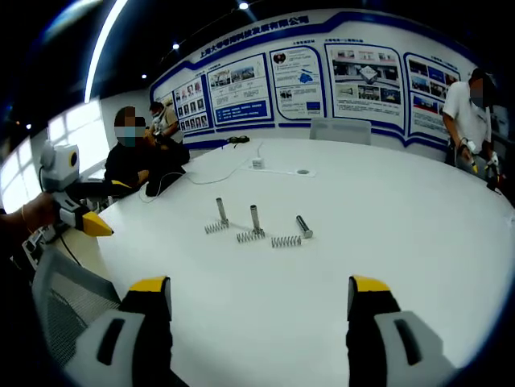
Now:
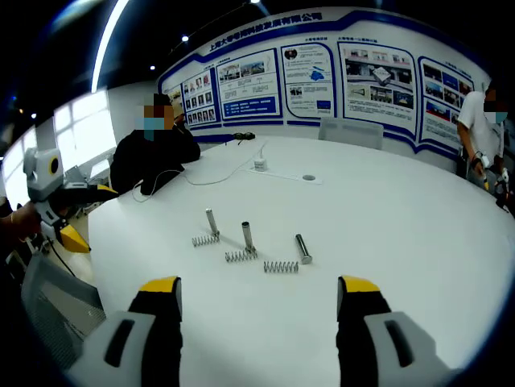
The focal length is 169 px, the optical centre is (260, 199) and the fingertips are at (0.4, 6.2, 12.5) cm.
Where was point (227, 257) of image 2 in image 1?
[238, 238]
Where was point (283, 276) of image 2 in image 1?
[289, 249]
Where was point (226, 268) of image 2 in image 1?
[237, 247]
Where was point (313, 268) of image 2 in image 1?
[314, 242]
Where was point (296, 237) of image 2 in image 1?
[296, 219]
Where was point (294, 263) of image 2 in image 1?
[297, 237]
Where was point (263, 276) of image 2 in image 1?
[271, 251]
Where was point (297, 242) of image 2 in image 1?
[298, 222]
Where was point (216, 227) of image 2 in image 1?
[225, 215]
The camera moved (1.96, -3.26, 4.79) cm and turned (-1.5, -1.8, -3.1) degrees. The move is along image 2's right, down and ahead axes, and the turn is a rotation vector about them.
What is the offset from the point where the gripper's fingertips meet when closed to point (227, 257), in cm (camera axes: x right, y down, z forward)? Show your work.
Match in image 1: (238, 238)
Lens distortion: too large to triangulate
Depth by eye ≈ 25.9 cm
Right of the camera ≈ -5.4 cm
Down from the camera ≈ 9.4 cm
From the fingertips = (right, down, depth) - fingertips = (-5.4, 9.4, 25.9) - (0.4, 6.2, 12.5) = (-5.8, 3.2, 13.4) cm
If I closed now, would that point be between the fingertips? no
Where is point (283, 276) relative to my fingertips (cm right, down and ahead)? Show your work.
Match in image 1: (289, 249)
Lens distortion: too large to triangulate
Depth by eye ≈ 22.9 cm
Right of the camera ≈ 3.4 cm
Down from the camera ≈ 11.3 cm
From the fingertips = (right, down, depth) - fingertips = (3.4, 11.3, 22.9) - (0.4, 6.2, 12.5) = (3.0, 5.1, 10.4) cm
If I closed now, would that point be between the fingertips? no
